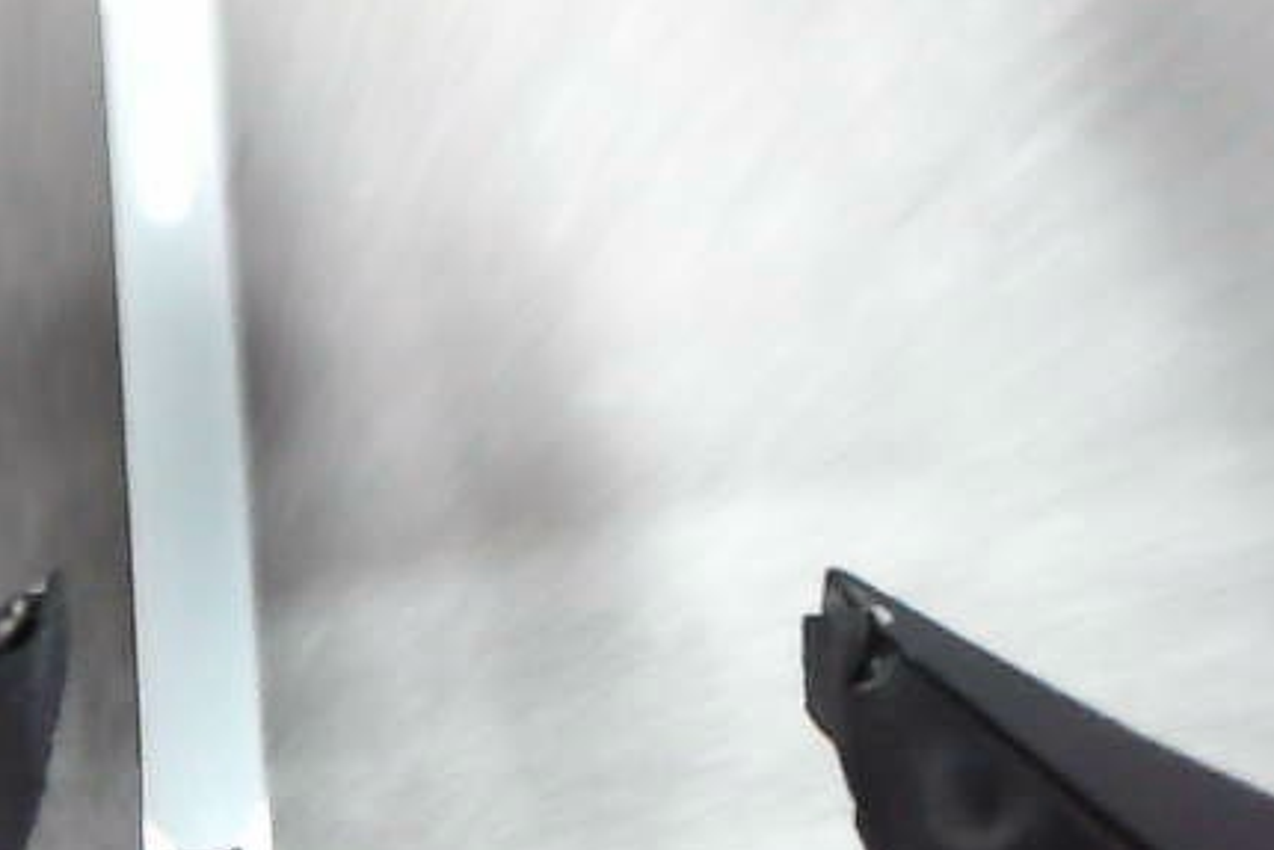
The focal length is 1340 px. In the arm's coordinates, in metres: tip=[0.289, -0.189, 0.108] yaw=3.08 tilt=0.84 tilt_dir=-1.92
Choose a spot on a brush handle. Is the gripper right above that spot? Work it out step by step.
Brush handle: pixel (188, 469)
Where the gripper would land: (267, 760)
Gap right in the picture ≈ -0.017 m
Gap up in the picture ≈ 0.048 m
Picture right, in the arm's axes = (cos(yaw), sin(yaw)) = (cos(3.08), sin(3.08)) = (-0.998, 0.062)
Picture up, in the arm's axes = (-sin(yaw), cos(yaw)) = (-0.062, -0.998)
Move = gap right × picture right + gap up × picture up = -0.017 × (-0.998, 0.062) + 0.048 × (-0.062, -0.998) = (0.014, -0.049) m
Goal = tip + move = (0.289, -0.189) + (0.014, -0.049) = (0.303, -0.238) m
Distance to move = √(0.014² + (-0.049)²) = 0.051 m
Lined up (within 0.02 m)? 0.051 ≥ 0.02, so no
